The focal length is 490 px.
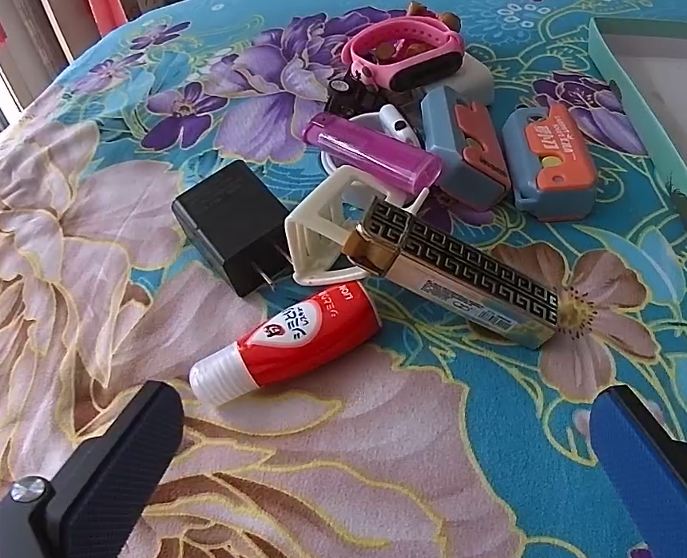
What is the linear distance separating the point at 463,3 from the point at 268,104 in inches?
7.85

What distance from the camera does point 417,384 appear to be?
0.17 metres

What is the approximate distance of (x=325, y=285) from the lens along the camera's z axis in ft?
0.64

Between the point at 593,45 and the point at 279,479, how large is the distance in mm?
318

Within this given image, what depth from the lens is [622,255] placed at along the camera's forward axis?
188 mm

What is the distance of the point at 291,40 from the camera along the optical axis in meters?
0.37

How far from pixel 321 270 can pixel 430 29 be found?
6.32 inches

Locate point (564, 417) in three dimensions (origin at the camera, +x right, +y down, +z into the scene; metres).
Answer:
(0.075, 0.049, 0.152)

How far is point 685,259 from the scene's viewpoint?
17.9 centimetres

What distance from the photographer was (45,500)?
2.67 inches

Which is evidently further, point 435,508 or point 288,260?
point 288,260

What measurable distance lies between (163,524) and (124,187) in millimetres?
204

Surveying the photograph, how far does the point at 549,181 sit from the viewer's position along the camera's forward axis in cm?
19.7

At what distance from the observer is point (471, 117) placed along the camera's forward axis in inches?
9.01

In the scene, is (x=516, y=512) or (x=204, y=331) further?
(x=204, y=331)

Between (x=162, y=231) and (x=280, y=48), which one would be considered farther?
(x=280, y=48)

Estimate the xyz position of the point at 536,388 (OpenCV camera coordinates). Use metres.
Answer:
(0.068, 0.040, 0.162)

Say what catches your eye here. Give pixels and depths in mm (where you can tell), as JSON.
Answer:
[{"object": "long patterned box", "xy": [454, 271], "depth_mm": 163}, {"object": "pink watch", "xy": [403, 59]}, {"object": "purple lighter", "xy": [375, 159], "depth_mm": 212}, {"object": "flowered tabletop", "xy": [343, 518], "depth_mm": 148}, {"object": "black plug adapter", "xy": [231, 227], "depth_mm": 206}]
